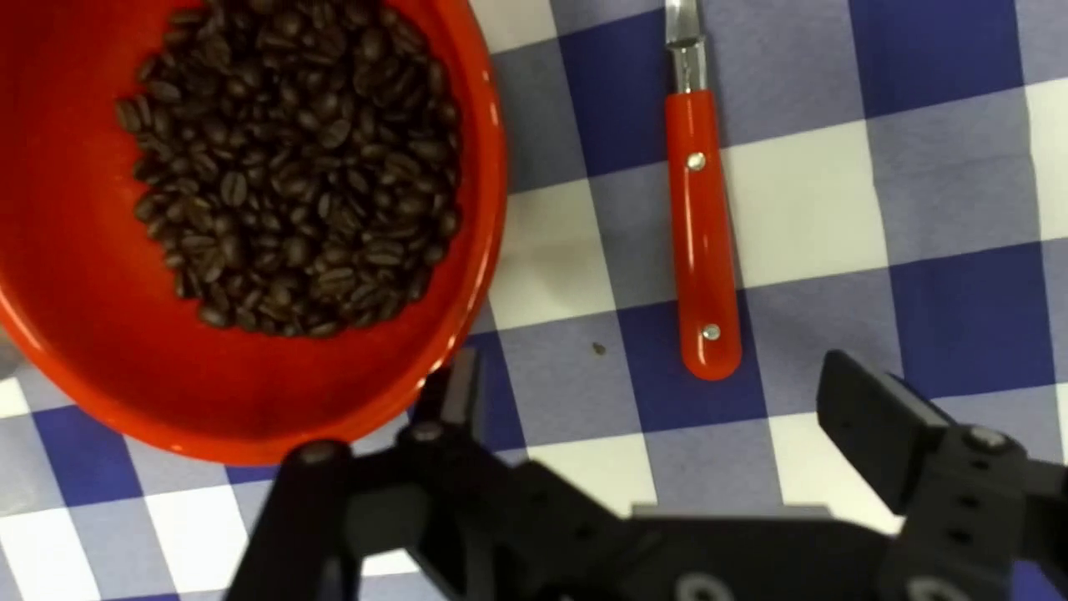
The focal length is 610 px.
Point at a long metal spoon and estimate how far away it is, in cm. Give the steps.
Pixel: (700, 199)
Endpoints: (670, 192), (725, 187)
Size in pixels = √((725 - 670)² + (192 - 187)²) = 55 px
Real size ≈ 1.6 cm
Distance = focal length × real size / size in pixels = 610 × 1.6 / 55 = 17.7 cm
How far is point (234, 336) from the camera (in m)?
0.205
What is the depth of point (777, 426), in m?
0.195
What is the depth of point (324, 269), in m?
0.194
